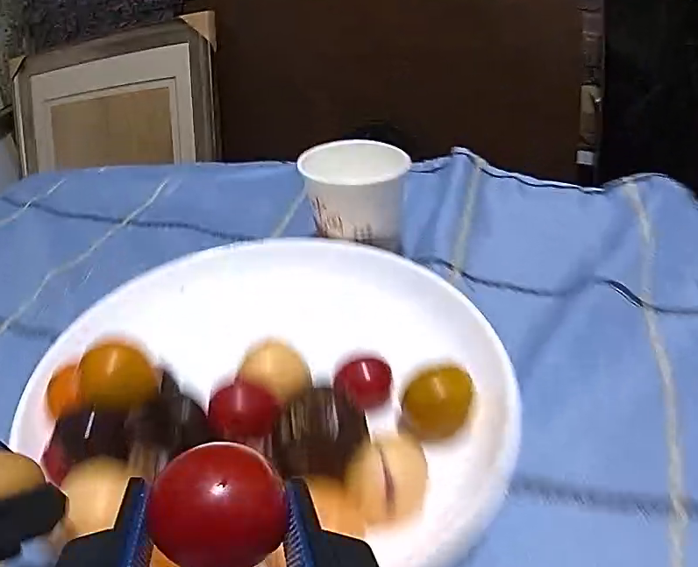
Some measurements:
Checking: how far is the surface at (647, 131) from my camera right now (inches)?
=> The surface at (647, 131) sits about 38 in away.
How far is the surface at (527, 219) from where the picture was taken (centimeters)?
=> About 43 cm.
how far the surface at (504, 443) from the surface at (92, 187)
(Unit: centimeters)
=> Straight line: 52 cm.
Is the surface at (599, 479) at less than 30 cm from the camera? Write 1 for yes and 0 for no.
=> 1
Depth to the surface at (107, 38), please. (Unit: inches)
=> Approximately 47 in.
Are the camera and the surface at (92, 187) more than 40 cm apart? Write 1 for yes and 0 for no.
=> 1
